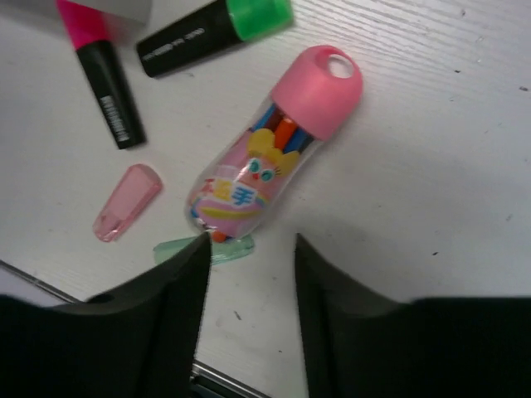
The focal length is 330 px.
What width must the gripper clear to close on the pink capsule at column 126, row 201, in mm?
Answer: 27 millimetres
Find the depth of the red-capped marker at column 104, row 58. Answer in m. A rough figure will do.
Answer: 0.22 metres
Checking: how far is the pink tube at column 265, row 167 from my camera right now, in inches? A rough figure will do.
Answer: 7 inches
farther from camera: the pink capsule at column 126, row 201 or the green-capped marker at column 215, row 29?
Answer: the pink capsule
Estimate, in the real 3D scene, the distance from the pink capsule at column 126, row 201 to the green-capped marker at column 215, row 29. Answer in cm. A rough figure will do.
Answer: 15 centimetres
